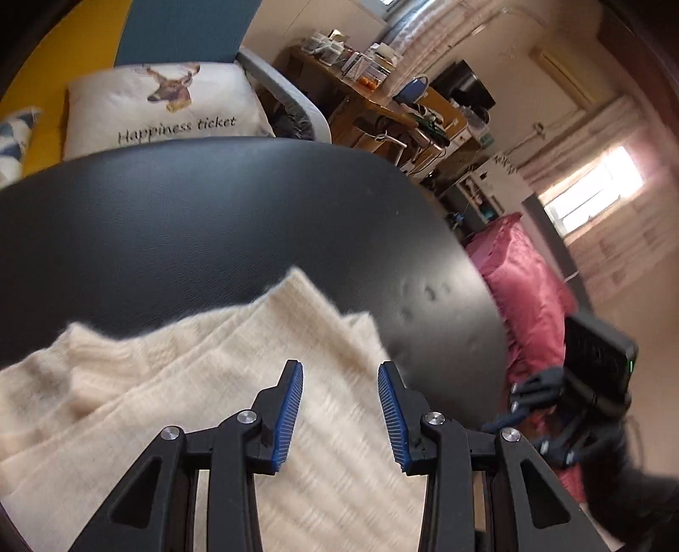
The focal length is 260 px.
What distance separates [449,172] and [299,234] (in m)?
2.596

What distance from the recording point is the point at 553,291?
1.278 metres

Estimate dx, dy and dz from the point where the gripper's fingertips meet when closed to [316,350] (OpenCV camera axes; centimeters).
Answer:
(-1.7, 0.8, 6.8)

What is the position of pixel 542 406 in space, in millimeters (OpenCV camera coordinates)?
(214, 117, 194)

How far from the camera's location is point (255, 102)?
19.78 inches

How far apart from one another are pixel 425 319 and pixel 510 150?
2802 millimetres

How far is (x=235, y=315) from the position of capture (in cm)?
17.6

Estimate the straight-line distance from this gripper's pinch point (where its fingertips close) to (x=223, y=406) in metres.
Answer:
0.077

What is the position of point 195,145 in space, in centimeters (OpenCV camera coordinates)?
(-17.3, -17.9, 23.9)

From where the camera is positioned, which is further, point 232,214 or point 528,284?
point 528,284

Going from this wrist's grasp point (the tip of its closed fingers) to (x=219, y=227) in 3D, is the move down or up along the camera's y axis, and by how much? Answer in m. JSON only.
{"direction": "up", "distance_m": 0.097}

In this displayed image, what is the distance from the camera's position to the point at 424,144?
1291mm

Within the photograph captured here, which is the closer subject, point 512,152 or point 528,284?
point 528,284

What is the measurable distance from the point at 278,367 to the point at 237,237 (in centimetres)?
12.4

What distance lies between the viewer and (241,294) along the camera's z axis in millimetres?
198

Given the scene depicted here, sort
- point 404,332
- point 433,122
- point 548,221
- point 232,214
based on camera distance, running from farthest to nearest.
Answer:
1. point 548,221
2. point 433,122
3. point 404,332
4. point 232,214

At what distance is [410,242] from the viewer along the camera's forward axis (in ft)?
1.310

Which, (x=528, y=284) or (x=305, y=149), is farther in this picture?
(x=528, y=284)

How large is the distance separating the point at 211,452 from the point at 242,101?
689 millimetres

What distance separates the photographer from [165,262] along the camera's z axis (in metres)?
0.171

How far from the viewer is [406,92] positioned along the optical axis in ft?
4.072

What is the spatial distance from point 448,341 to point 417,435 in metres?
0.297

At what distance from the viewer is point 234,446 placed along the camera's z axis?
63 mm

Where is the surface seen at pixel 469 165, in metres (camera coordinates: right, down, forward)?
(1.322, -1.325, 2.189)

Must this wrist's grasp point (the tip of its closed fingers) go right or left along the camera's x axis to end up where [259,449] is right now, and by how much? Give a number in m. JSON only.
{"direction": "left", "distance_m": 0.024}

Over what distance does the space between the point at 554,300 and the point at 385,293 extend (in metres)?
1.441

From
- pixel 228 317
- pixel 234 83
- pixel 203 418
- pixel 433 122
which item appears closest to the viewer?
pixel 203 418
